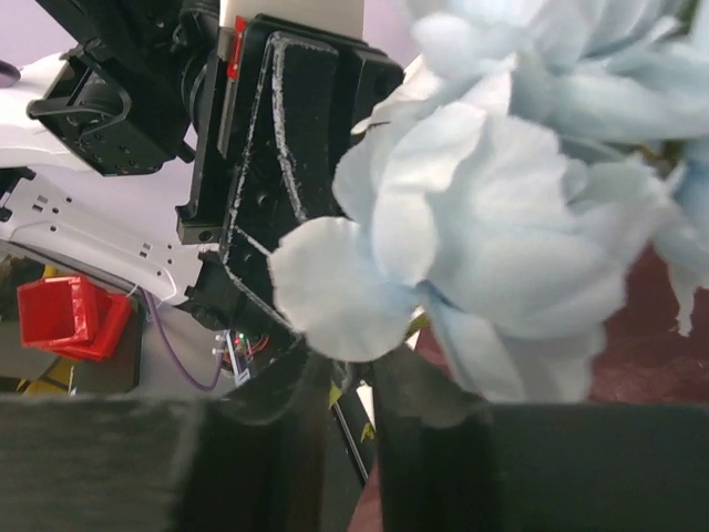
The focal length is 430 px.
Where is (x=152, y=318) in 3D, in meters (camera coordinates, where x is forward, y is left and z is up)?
(0.852, 0.403, -0.093)

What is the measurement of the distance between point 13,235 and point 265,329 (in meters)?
0.305

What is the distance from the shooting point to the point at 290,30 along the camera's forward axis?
145mm

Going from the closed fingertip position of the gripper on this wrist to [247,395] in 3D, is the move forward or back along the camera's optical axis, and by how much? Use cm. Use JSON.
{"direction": "back", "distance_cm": 7.0}

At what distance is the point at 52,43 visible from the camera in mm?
585

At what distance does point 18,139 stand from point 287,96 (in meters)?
0.244

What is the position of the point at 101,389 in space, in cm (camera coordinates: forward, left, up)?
(80.3, 47.7, -22.1)

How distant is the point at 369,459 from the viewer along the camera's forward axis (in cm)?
45.1

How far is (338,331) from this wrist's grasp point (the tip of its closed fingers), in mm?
53

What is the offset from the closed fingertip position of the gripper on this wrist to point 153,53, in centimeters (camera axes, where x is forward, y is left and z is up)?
(6.3, 9.9, 12.6)

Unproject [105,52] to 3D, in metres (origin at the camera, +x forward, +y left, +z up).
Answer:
(0.212, 0.124, 0.109)

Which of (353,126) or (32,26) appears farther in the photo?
(32,26)

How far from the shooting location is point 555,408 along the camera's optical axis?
3.3cm

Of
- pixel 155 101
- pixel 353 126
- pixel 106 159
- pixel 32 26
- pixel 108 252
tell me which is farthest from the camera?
pixel 32 26

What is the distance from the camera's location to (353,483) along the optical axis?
0.441 m

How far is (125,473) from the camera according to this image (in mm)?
30

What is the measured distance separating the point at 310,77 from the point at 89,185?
726 millimetres

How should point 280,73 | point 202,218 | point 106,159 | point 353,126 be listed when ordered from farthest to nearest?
point 106,159 > point 202,218 > point 353,126 > point 280,73

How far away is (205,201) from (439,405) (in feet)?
0.476

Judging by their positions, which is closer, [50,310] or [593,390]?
[593,390]

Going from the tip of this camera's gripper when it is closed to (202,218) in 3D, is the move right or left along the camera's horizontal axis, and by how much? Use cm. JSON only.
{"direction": "left", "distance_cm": 6.4}

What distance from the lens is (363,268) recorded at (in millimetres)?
95

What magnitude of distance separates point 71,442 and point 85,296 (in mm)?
899

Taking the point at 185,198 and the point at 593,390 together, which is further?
the point at 185,198

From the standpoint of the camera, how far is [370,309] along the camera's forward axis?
96 millimetres

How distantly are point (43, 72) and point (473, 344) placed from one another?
318mm

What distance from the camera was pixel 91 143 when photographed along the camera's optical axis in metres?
0.253
